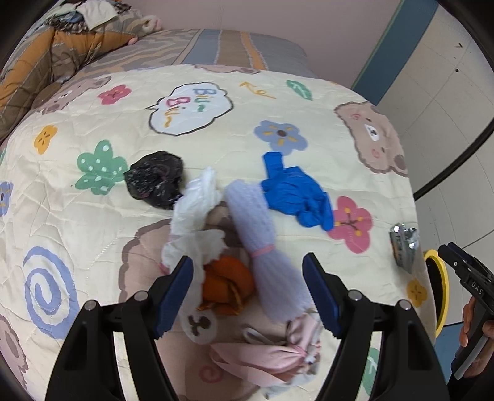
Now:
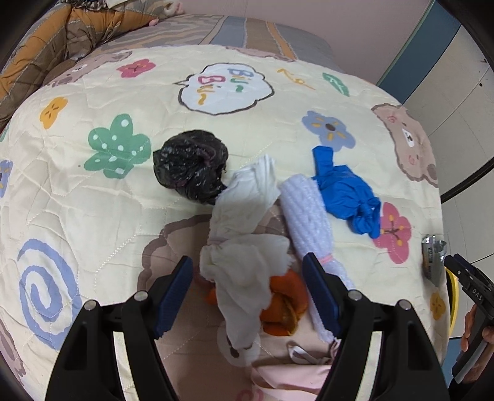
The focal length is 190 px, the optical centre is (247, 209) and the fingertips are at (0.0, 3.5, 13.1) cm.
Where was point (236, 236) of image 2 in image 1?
[187, 233]
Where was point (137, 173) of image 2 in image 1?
[118, 189]
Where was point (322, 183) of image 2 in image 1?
[270, 185]
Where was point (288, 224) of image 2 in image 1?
[234, 222]
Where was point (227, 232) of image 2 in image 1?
[181, 231]
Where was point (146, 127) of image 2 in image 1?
[123, 150]
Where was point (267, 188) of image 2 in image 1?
[209, 194]
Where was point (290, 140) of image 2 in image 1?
[241, 150]
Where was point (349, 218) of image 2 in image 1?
[297, 214]
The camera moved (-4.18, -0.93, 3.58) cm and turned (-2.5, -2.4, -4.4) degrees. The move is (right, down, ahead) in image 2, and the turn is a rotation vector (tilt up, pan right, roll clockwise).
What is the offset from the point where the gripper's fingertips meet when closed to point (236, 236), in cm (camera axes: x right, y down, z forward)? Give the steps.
In image 1: (187, 233)
Lens distortion: too large to triangulate
Depth by eye ≈ 13.7 cm
Right of the camera = (x - centre x) * depth / focal length = (236 - 247) * 13.7 / 190 = -0.8 cm
Down from the camera = (y - centre y) * depth / focal length = (236 - 209) * 13.7 / 190 = 1.9 cm
From the fingertips = (right, down, depth) - fingertips = (-0.8, 1.9, 13.7) - (0.0, 3.5, 13.1) = (-0.8, -1.6, 0.6) cm
Between the fingers? maybe
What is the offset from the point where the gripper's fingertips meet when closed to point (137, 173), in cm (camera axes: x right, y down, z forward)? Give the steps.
In image 1: (118, 189)
Lens distortion: too large to triangulate
Depth by eye ≈ 17.6 cm
Right of the camera ≈ -11.7 cm
Down from the camera ≈ -3.9 cm
From the fingertips = (right, down, depth) - fingertips = (-11.7, -3.9, 17.6) - (0.0, 3.5, 13.1) = (-11.7, -7.4, 4.5) cm
Between the fingers? no
